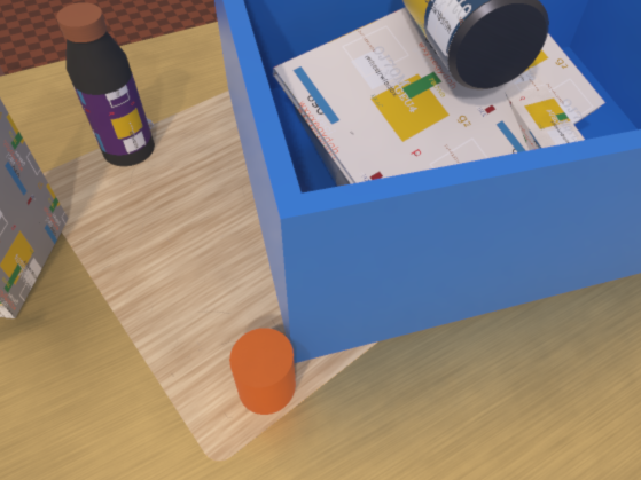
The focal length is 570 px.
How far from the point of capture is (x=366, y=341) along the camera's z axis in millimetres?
416

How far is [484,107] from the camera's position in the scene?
44.0 centimetres

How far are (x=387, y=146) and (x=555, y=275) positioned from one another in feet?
0.515

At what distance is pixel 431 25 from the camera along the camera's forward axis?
38.2 centimetres

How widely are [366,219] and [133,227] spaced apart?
257 mm

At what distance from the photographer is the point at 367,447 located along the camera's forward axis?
1.248 ft

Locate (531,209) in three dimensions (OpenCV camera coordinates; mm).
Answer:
(123, -18, 324)

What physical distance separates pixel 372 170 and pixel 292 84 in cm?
8.8

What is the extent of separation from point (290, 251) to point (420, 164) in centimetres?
16.2

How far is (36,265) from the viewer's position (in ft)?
1.470

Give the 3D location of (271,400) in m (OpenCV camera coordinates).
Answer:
(-0.030, 0.101, 0.373)

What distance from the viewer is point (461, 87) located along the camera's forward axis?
0.442 metres

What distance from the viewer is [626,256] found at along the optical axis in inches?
16.41

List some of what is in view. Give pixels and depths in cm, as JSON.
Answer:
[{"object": "can", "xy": [471, 8], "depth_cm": 34.6}, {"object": "bottle", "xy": [104, 86], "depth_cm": 44.4}, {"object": "cylinder", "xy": [264, 370], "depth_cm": 35.8}]

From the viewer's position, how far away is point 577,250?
1.265 feet
